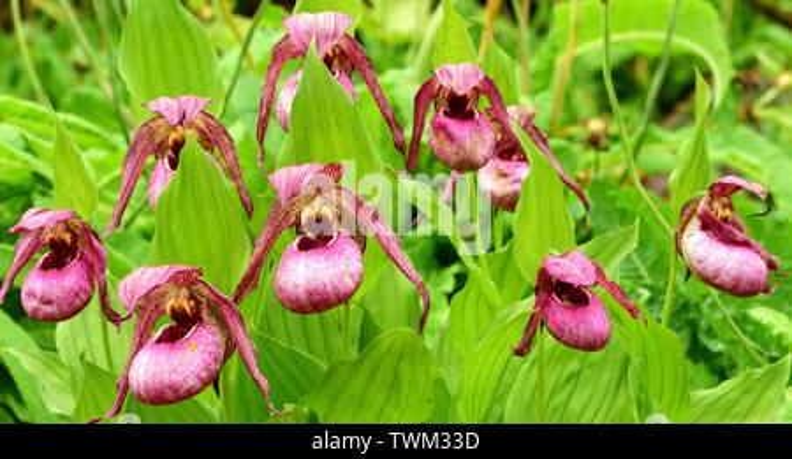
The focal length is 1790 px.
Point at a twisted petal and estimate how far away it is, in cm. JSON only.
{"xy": [384, 241], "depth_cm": 78.1}
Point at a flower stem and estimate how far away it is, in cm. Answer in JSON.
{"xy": [541, 377], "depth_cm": 83.1}
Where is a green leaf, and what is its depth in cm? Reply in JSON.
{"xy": [201, 222], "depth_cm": 80.4}
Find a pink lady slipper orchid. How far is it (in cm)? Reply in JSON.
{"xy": [321, 241], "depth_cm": 78.2}
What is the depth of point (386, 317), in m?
0.920
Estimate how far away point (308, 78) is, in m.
0.788
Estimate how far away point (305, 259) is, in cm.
75.8
